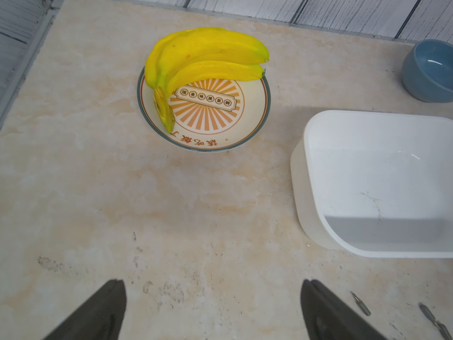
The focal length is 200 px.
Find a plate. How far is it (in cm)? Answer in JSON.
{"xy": [221, 109], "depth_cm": 31.0}
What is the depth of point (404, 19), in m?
0.420
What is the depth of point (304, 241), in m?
0.255
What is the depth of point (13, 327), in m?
0.201
